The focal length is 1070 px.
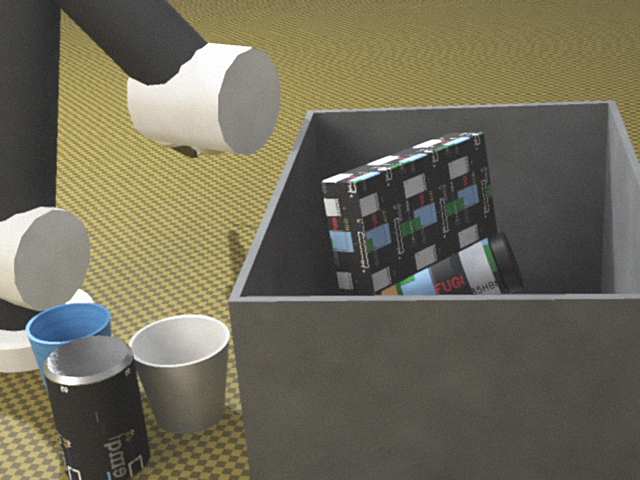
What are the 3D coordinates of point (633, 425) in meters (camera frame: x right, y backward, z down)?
(0.212, -0.725, 0.125)

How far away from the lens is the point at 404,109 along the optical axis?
106.1 centimetres

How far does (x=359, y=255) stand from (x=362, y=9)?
165.6 cm

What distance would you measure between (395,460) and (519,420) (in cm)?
9.3

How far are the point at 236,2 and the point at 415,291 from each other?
1.75 meters

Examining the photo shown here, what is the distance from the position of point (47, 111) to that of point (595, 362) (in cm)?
60.3

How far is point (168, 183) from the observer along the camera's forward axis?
1532 mm

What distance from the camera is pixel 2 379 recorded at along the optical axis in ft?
3.54

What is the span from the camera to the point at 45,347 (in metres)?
0.93

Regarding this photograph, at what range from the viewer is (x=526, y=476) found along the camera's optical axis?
753 millimetres

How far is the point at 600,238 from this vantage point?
1093 mm

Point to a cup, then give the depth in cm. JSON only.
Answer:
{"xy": [186, 385], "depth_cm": 93.6}

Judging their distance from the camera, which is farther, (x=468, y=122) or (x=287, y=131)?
(x=287, y=131)

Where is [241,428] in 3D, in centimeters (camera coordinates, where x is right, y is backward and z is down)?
(-7.1, -97.0, 17.0)

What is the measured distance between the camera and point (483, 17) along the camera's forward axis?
226.1 cm

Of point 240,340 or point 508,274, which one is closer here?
point 240,340

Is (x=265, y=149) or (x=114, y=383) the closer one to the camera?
(x=114, y=383)

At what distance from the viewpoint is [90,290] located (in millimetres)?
1244
